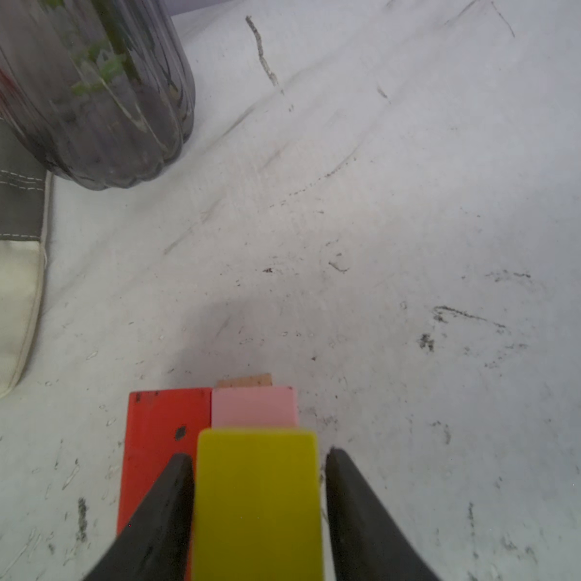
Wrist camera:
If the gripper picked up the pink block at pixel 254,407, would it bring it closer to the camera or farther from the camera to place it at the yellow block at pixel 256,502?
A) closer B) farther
A) closer
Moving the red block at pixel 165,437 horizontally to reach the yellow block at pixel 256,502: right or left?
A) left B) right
B) right
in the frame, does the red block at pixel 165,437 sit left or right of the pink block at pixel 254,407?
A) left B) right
A) left
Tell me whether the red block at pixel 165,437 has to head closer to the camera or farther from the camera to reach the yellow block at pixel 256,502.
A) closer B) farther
A) closer
